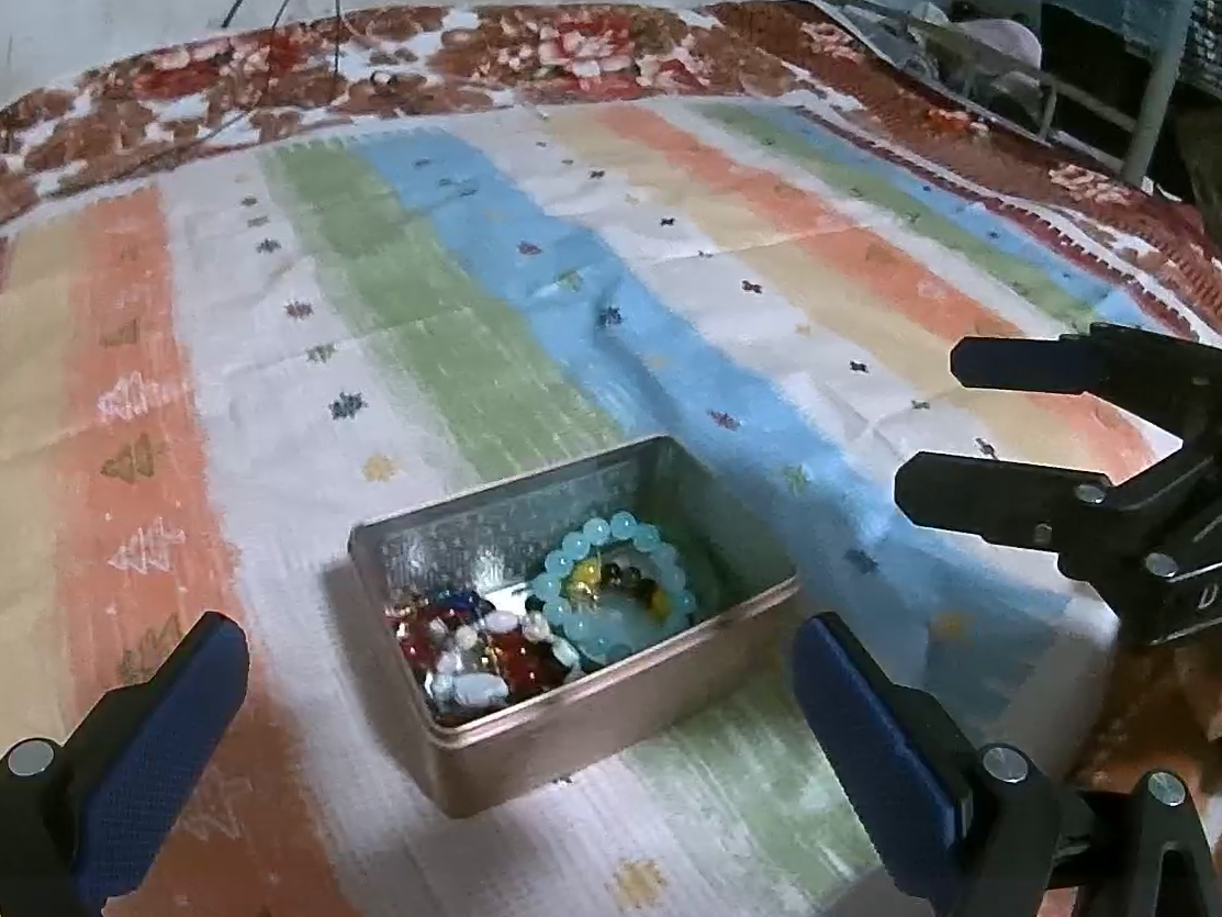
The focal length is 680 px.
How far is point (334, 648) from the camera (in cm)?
27.0
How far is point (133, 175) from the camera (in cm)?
66.6
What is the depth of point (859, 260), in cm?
57.5
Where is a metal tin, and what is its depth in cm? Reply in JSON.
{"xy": [485, 539], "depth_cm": 27.4}
